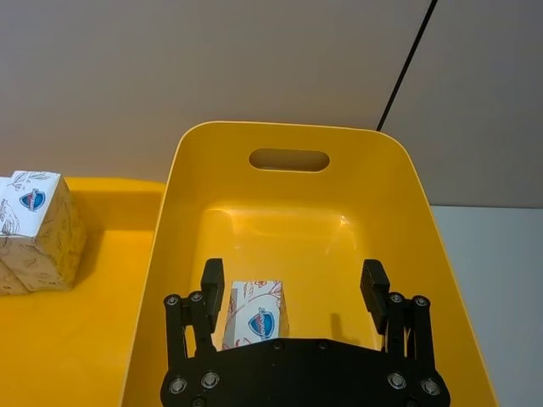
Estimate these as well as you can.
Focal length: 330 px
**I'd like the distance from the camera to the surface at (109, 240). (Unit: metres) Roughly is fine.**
~0.34 m

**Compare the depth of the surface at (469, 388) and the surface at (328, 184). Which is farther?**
the surface at (328, 184)

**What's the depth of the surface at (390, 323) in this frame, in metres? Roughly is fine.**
~0.13 m

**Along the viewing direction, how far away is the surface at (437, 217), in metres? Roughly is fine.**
~0.40 m

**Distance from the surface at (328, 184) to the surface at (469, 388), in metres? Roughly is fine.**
~0.22 m

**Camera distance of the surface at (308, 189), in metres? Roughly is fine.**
~0.37 m

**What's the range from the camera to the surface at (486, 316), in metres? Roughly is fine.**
~0.33 m

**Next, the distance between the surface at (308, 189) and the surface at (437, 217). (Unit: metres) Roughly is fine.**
~0.16 m

